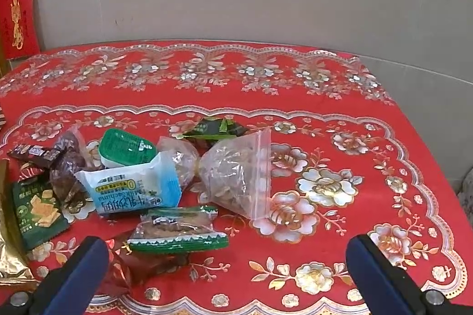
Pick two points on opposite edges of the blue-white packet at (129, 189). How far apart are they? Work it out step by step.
Actual size ≈ 3.7 cm
Endpoints: (124, 166), (134, 210)
Size in pixels = √((134 − 124)² + (210 − 166)²) = 45 px
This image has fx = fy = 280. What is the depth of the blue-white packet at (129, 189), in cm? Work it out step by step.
Distance from the camera = focal length × actual size ÷ size in pixels = 280 × 3.7 ÷ 45 = 23.0 cm
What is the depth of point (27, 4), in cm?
52.8
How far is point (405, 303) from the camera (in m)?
0.061
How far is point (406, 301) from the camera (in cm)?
6.1
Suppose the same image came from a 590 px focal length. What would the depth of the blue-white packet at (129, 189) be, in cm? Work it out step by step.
Distance from the camera = focal length × actual size ÷ size in pixels = 590 × 3.7 ÷ 45 = 48.5 cm
